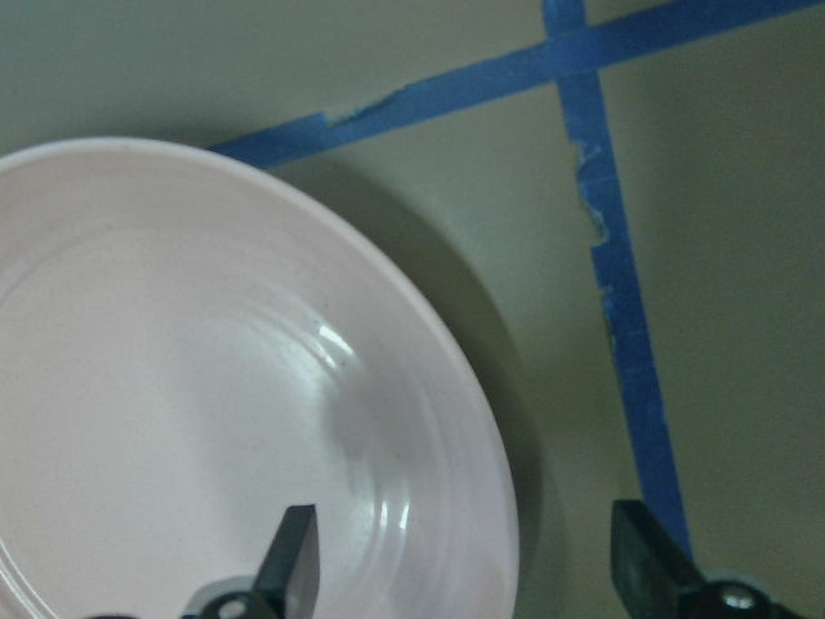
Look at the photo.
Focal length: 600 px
<question>how far till the fingertips are even with the cream-white plate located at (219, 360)
A) 0.7 in
B) 1.1 in</question>
<answer>A) 0.7 in</answer>
<question>I'm trying to aim at the cream-white plate — tell me the sideways and up/down shift.
A) 2.7 in to the right, 1.6 in down
B) 2.7 in to the right, 1.6 in up
C) 2.7 in to the left, 1.6 in down
D) 2.7 in to the left, 1.6 in up</question>
<answer>D) 2.7 in to the left, 1.6 in up</answer>
